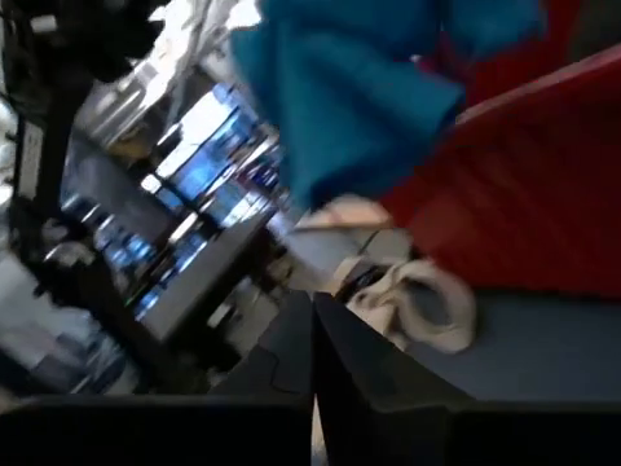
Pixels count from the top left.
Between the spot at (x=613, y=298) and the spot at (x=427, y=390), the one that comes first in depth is the spot at (x=427, y=390).
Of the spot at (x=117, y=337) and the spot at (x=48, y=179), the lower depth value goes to the spot at (x=48, y=179).
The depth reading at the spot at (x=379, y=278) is 69.6 cm.
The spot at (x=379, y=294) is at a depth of 65.1 cm.
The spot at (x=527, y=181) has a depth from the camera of 31.1 cm.
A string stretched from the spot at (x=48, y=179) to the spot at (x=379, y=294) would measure 47.1 cm.
